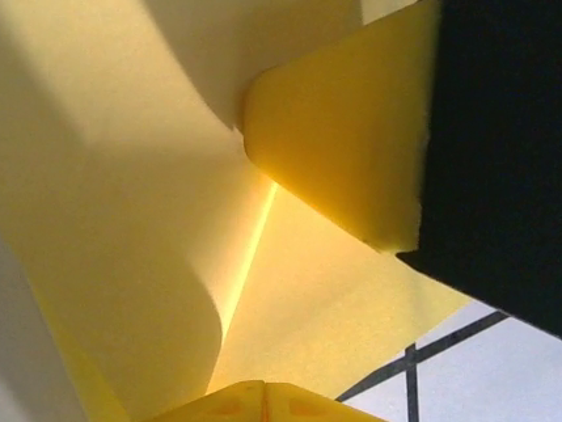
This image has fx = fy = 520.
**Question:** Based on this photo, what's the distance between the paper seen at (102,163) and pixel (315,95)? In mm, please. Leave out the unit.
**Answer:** 36

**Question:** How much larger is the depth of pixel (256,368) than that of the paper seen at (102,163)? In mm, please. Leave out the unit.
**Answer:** 22

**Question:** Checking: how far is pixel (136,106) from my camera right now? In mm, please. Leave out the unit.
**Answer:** 85

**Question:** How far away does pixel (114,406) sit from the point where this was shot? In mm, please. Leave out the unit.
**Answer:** 88

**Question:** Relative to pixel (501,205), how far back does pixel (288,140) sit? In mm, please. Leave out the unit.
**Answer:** 20

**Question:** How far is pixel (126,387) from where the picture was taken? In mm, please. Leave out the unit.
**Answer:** 89

